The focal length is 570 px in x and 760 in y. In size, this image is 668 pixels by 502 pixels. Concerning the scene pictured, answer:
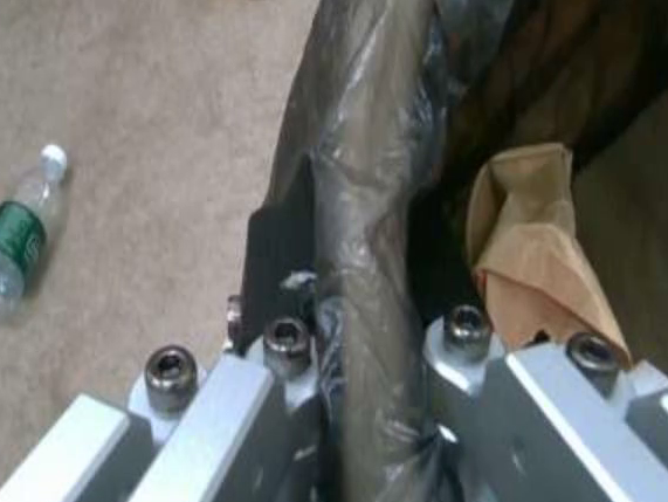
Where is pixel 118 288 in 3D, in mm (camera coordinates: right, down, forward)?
(-231, 31, 599)

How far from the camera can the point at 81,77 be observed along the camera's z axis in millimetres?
756

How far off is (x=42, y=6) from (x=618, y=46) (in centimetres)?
85.1

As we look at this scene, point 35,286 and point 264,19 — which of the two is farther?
point 264,19

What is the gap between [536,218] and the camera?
0.826ft

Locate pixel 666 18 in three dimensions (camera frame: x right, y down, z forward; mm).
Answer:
(120, -64, 219)

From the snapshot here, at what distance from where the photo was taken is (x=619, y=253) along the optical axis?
26.9 cm

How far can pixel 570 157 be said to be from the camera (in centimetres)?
26.4

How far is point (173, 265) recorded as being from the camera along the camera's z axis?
0.62 m

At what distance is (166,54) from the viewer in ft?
2.58

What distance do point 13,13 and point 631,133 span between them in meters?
0.87

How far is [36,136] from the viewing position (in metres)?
0.70

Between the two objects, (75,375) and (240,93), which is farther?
(240,93)

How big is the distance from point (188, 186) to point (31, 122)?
24.2 centimetres

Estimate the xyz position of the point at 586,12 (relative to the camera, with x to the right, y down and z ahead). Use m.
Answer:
(0.093, -0.067, 0.221)

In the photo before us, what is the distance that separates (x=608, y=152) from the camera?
26.3 cm

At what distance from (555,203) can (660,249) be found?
46 millimetres

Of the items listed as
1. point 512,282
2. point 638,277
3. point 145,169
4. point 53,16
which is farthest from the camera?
point 53,16

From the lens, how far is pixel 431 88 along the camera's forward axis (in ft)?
0.38

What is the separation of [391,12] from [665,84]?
0.17m

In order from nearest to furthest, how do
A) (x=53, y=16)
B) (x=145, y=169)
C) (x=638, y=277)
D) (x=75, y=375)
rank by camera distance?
1. (x=638, y=277)
2. (x=75, y=375)
3. (x=145, y=169)
4. (x=53, y=16)

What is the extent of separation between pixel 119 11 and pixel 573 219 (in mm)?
753

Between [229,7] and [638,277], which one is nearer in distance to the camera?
[638,277]
